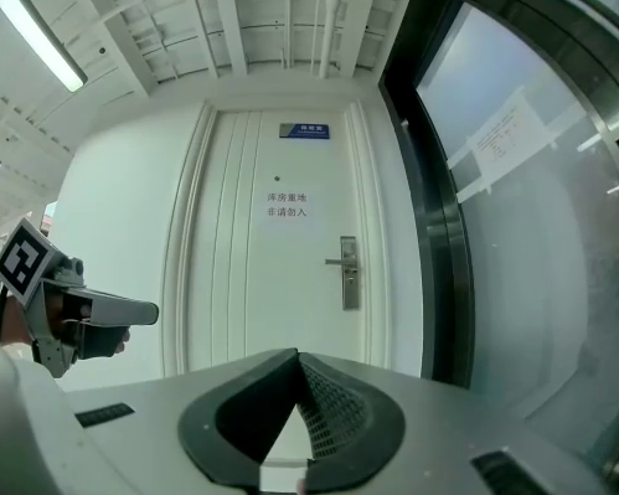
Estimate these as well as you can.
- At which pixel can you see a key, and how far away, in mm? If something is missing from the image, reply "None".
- None
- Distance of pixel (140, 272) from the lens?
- Around 728 millimetres
